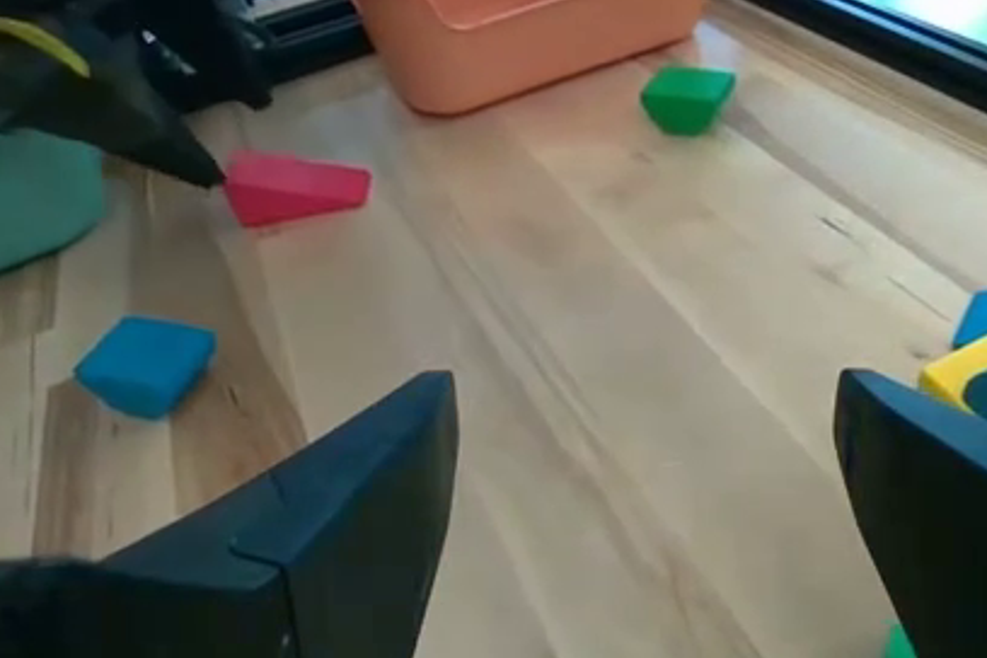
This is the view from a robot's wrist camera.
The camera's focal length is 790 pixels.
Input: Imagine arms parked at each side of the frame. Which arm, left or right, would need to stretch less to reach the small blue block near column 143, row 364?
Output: left
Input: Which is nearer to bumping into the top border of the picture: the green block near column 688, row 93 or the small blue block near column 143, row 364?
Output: the green block
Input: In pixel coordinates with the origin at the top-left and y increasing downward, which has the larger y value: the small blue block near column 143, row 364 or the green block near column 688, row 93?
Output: the small blue block
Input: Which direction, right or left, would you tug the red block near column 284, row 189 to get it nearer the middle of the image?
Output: right
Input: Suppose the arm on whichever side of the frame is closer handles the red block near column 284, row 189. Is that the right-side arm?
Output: no
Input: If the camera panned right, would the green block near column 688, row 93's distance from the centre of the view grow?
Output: no
